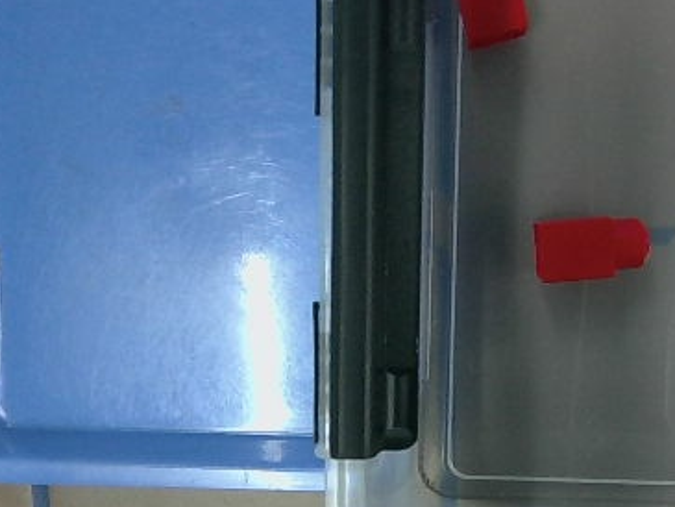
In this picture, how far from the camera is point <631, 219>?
434 millimetres
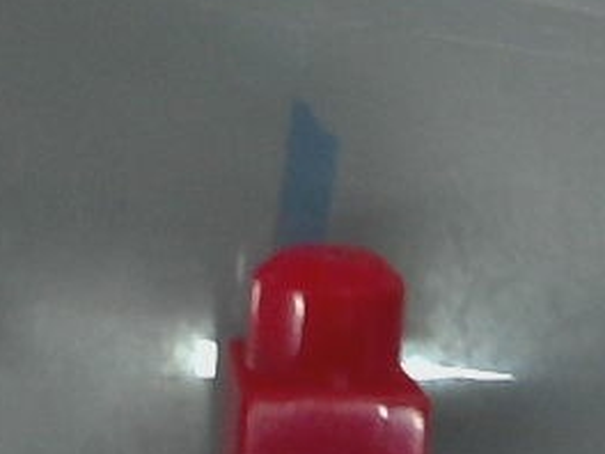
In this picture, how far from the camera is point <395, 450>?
175 millimetres
